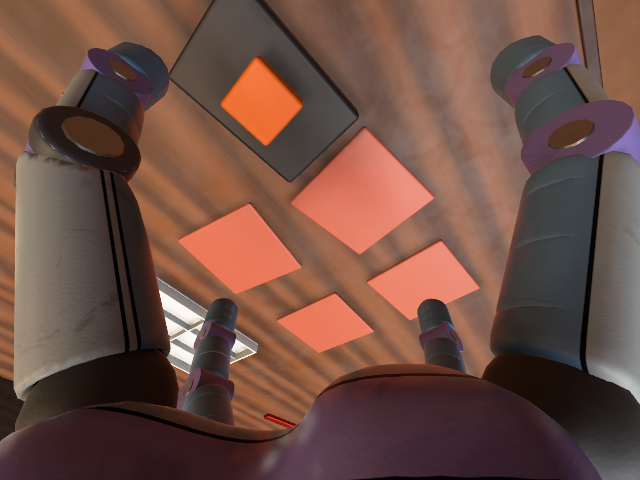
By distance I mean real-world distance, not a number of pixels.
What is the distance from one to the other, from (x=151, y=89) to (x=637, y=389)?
14.7 cm

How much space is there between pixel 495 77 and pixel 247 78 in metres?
0.157

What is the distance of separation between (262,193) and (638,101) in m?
1.355

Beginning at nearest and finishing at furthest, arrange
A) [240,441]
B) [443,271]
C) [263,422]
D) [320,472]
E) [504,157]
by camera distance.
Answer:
[320,472], [240,441], [504,157], [443,271], [263,422]

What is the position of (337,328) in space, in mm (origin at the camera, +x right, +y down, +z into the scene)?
(27, 137, 448)

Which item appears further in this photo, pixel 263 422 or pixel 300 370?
pixel 263 422

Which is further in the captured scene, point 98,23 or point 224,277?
point 224,277

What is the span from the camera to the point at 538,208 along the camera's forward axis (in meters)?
0.064

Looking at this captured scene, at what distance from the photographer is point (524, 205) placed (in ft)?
0.228

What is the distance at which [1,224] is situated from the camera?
341 millimetres

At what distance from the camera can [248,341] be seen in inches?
18.55

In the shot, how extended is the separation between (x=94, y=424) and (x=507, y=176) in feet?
1.142

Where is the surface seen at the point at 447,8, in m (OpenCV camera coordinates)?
(0.093, -0.169, 0.212)

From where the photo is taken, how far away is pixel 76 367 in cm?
4.7

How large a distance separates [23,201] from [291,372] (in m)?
0.551

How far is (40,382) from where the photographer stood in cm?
4.7

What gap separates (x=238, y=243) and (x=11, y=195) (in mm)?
247

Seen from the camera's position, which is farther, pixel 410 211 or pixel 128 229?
pixel 410 211

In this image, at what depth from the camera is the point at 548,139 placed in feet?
0.241

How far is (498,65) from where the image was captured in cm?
11.4

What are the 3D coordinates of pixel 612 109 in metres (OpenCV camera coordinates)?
(0.066, -0.029, 0.065)

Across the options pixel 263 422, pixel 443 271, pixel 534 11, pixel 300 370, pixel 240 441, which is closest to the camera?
pixel 240 441

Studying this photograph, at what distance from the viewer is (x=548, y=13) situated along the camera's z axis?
0.213 meters
